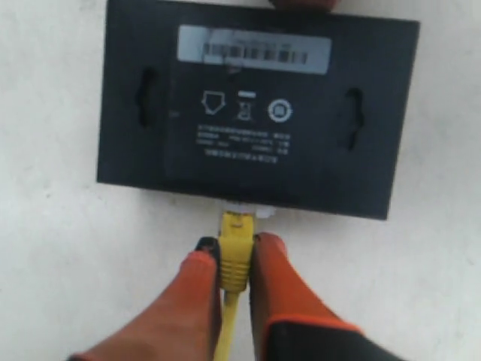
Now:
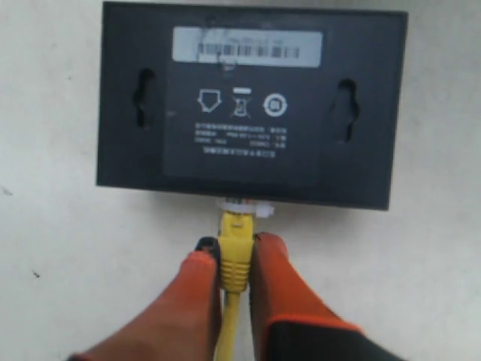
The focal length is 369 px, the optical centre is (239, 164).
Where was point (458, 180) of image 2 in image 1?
[410, 254]
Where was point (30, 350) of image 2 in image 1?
out of view
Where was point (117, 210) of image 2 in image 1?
[101, 318]
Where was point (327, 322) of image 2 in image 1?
on the gripper
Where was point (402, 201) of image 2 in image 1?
[366, 277]
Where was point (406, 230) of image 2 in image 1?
[373, 301]
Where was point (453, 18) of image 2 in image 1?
hidden
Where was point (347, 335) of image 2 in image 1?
on the gripper
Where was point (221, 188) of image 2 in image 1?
moved
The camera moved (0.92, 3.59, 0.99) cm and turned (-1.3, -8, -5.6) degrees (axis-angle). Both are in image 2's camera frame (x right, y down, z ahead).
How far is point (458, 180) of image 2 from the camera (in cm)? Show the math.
Same point in image 1: (410, 254)
Lens distortion: small
Without the rotation = (410, 254) rotated by (1.3, 8, 5.6) degrees = (466, 272)
Disparity in y = 272 - 180 = 92 px
Pixels from centre = 272 - 164 = 108 px
Depth = (focal length * move down - pixels from centre * move ahead) / disparity = (369 * 3.59 - 108 * 0.99) / 92 = (1324.71 - 106.92) / 92 = 1217.79 / 92 = 13.2 cm
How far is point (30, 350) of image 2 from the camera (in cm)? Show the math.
Same point in image 1: out of view, so can't triangulate
Estimated depth: about 17.5 cm
